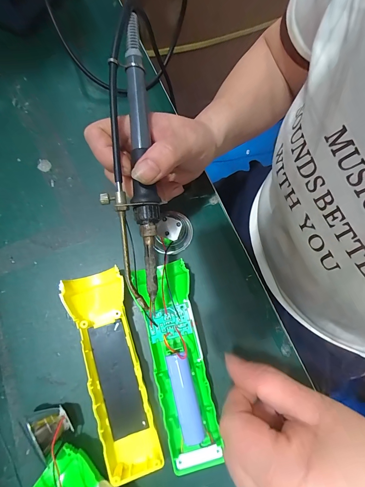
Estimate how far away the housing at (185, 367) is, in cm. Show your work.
Edge pixels: (161, 265), (201, 470)
Actual size parallel to the image plane ~ 17.9 cm
Size in pixels = sqrt((201 - 161)**2 + (470 - 265)**2) = 209 px
Focal length ~ 270 px
Distance from the camera = focal length * actual size / size in pixels = 270 * 17.9 / 209 = 23.1 cm
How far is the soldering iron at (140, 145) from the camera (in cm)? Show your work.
Edge pixels: (117, 36), (149, 319)
Actual size parallel to the image plane ~ 20.3 cm
Size in pixels = sqrt((149 - 117)**2 + (319 - 36)**2) = 285 px
Distance from the camera = focal length * actual size / size in pixels = 270 * 20.3 / 285 = 19.2 cm
